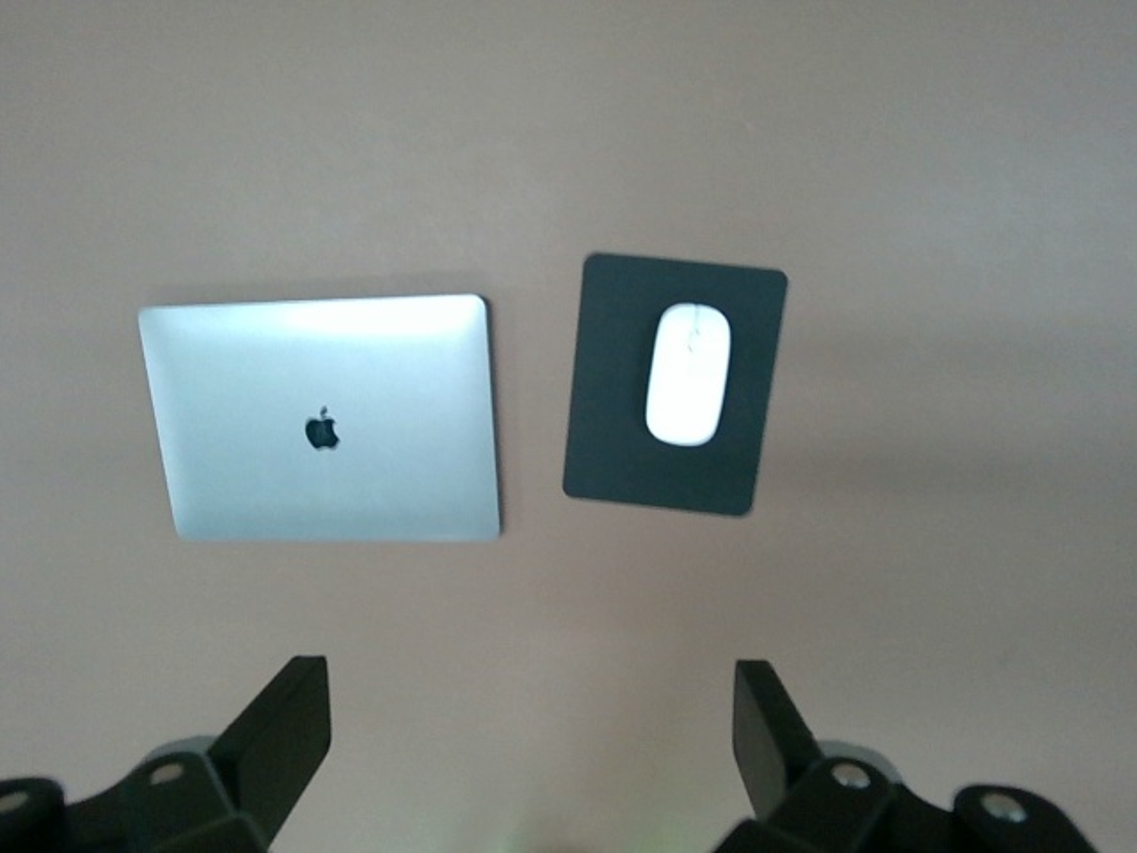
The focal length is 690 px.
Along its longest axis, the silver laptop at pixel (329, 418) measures 31 centimeters.
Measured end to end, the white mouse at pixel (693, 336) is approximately 11 centimeters.
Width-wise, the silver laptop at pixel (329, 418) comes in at 21 centimeters.
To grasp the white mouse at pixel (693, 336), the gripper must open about 6 centimeters.
